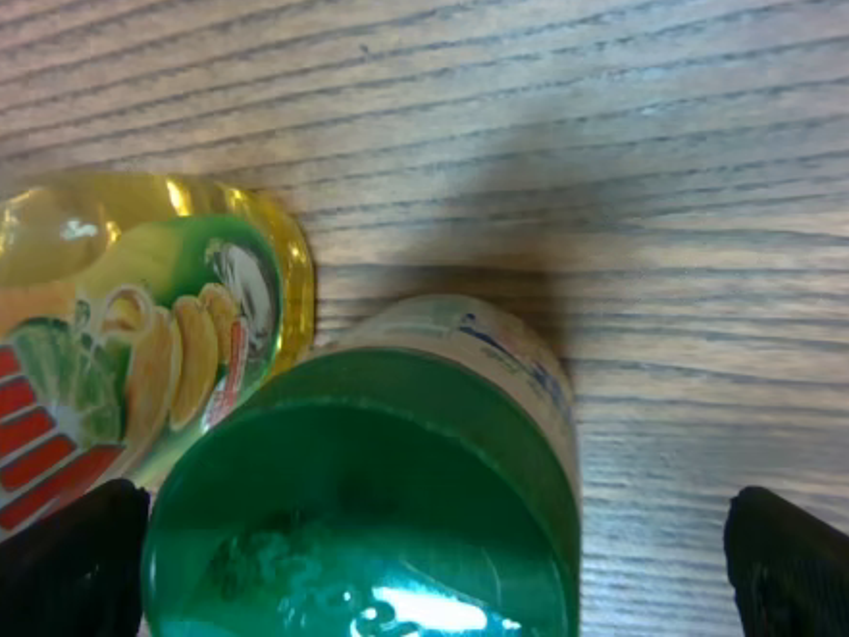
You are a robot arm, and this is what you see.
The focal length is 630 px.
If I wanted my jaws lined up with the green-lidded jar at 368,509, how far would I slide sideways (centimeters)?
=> About 1.1 cm left, I think.
